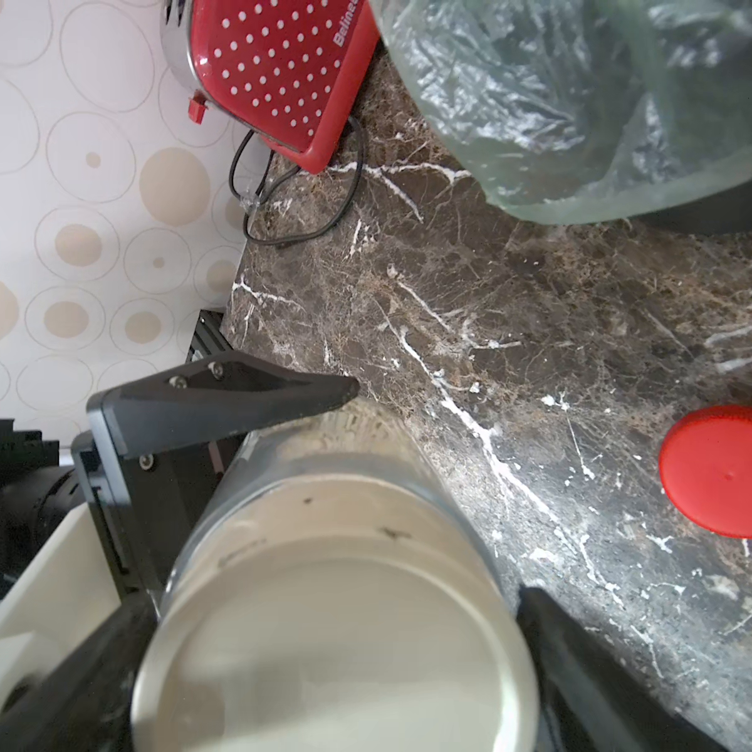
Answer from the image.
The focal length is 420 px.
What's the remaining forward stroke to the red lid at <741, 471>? 4.9 inches
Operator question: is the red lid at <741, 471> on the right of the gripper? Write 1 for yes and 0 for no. 1
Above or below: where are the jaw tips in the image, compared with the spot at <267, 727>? above
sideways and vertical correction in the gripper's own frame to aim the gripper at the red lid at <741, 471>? right 8.8 inches, then down 2.4 inches
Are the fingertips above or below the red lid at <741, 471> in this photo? below
